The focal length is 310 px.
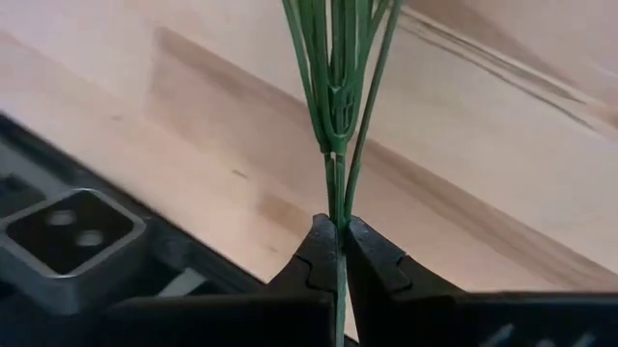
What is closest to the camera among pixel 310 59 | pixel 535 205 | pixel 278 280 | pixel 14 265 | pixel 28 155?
pixel 278 280

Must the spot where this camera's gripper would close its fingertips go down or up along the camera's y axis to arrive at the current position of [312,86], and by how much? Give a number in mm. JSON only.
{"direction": "up", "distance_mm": 43}

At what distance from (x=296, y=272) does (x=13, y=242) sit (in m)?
0.141

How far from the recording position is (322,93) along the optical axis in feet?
0.284

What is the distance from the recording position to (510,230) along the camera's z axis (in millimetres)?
110

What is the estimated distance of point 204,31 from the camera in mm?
123

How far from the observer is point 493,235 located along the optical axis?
0.369ft

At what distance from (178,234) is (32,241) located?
0.060 m

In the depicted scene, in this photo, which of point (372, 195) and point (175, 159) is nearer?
point (372, 195)

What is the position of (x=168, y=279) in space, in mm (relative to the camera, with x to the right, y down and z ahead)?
(-79, 57, 167)

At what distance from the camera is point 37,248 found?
0.133 m

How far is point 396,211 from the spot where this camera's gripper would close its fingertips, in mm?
25

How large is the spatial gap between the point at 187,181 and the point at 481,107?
132 millimetres

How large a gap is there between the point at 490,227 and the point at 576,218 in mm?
26

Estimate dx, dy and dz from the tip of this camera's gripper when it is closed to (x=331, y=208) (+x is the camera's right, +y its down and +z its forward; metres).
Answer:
(-0.005, -0.007, -0.009)

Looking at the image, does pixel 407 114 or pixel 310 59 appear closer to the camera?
pixel 310 59

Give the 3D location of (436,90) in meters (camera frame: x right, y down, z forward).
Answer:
(0.040, -0.027, 0.102)

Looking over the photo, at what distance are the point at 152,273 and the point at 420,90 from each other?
0.521 feet

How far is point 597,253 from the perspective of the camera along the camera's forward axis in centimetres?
10.3

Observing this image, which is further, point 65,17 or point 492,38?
point 65,17

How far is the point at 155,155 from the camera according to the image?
0.514ft

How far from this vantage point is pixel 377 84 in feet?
0.354

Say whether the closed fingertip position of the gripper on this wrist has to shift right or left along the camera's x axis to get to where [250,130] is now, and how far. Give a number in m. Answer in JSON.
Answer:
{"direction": "left", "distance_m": 0.038}

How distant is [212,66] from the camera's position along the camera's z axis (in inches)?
5.02

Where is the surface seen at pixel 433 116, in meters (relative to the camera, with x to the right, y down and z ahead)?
(0.040, -0.019, 0.105)

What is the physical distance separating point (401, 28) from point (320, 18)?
33 millimetres

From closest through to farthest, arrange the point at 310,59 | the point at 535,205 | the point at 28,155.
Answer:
the point at 310,59
the point at 535,205
the point at 28,155
